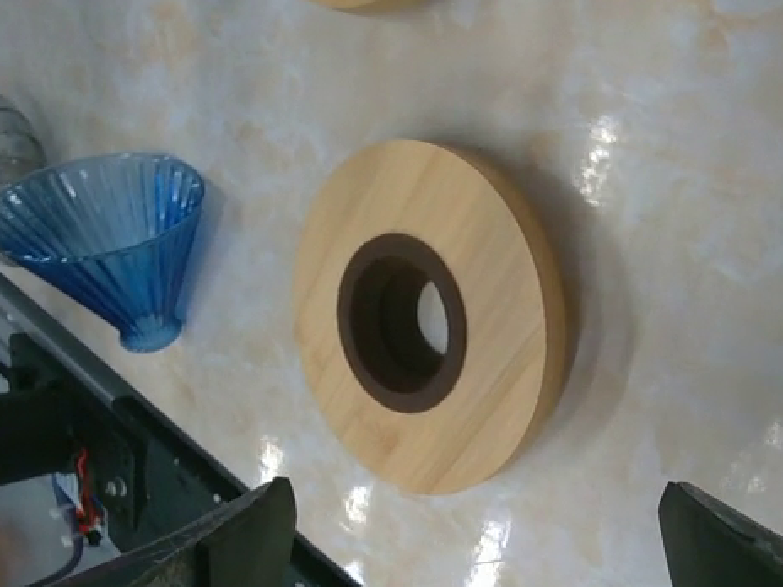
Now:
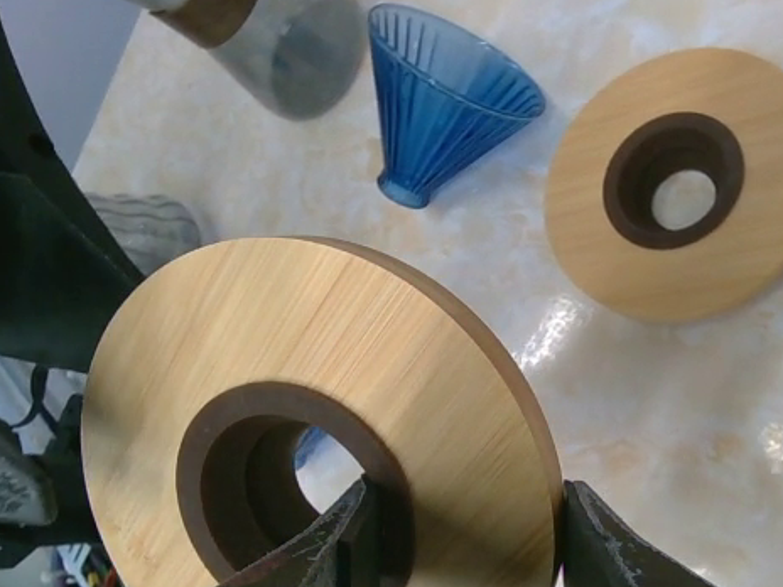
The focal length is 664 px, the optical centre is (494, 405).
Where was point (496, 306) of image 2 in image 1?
[275, 75]
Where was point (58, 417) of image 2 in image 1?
[8, 362]
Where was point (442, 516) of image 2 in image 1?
out of view
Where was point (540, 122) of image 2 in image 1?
out of view
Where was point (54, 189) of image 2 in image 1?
moved
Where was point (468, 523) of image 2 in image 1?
out of view
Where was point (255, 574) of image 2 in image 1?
on the gripper
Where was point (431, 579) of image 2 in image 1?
out of view
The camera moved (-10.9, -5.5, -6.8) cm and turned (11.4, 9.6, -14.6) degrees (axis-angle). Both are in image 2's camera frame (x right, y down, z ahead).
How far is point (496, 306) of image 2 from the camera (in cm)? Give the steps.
In image 1: (275, 75)
Lens distortion: small
Without the rotation = (275, 75) rotated by (-11.4, -9.6, 14.6) degrees = (243, 156)
Disparity in x = 243 - 496 = -253 px
Pixels from centre = 243 - 494 = -251 px
Depth = (focal length · move right - pixels from centre · move ahead) / disparity = (664 · (-10.9) - (-251) · (-6.8)) / (-253) = (-7237.6 - 1706.8) / (-253) = -8944.4 / (-253) = 35.4 cm
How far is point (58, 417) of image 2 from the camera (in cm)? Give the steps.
In image 1: (8, 362)
Lens distortion: small
Without the rotation = (8, 362) rotated by (-11.4, -9.6, 14.6) degrees = (-165, 343)
Disparity in x = -165 - 58 = -223 px
Pixels from centre = -165 - 494 = -659 px
Depth = (focal length · move right - pixels from centre · move ahead) / disparity = (664 · (-10.9) - (-659) · (-6.8)) / (-223) = (-7237.6 - 4481.2) / (-223) = -11718.8 / (-223) = 52.6 cm
